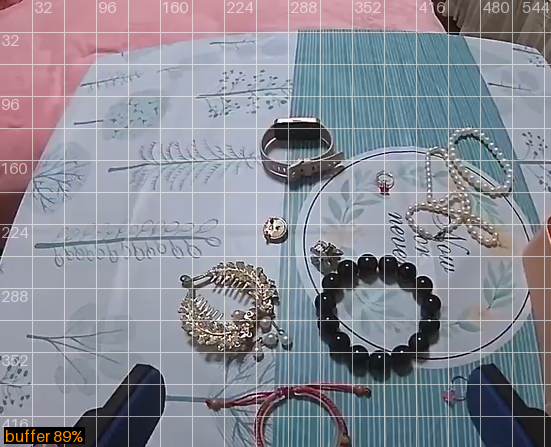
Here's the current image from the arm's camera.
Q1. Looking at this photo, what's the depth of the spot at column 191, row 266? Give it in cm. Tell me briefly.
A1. Estimated at 31.0 centimetres.

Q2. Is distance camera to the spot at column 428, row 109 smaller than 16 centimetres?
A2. no

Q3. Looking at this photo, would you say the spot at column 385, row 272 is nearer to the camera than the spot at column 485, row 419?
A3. no

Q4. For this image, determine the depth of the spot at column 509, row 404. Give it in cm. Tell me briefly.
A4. Estimated at 7.9 centimetres.

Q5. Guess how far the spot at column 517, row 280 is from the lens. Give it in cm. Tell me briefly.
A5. 27.4 centimetres.

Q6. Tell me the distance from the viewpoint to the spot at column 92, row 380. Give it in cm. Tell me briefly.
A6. 26.5 centimetres.

